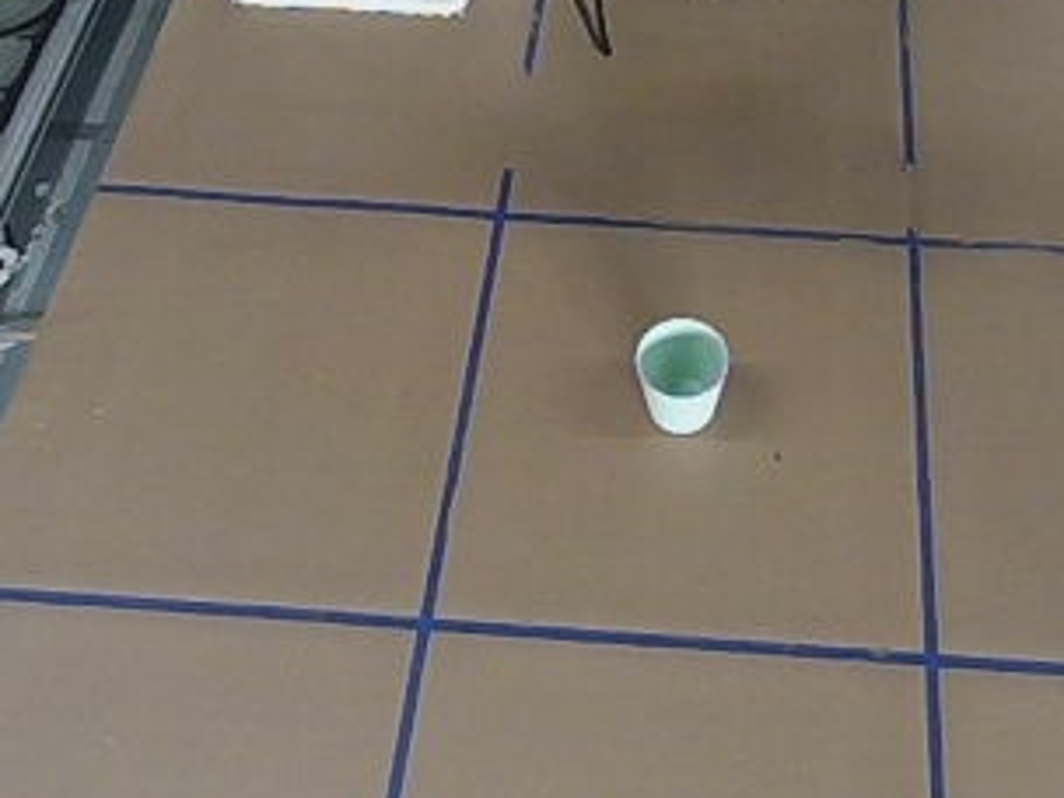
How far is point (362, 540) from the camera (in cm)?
106.3
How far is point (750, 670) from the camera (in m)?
1.00
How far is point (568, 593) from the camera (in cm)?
103.6
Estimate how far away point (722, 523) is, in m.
1.07
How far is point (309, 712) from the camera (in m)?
0.98
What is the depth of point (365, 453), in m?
1.11
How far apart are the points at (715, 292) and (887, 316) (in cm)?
15.9
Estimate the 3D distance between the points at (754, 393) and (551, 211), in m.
0.28
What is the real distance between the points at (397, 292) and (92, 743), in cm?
44.5
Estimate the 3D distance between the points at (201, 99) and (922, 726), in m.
0.93
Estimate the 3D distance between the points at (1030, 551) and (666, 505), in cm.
30.1
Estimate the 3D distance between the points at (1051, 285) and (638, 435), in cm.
41.6
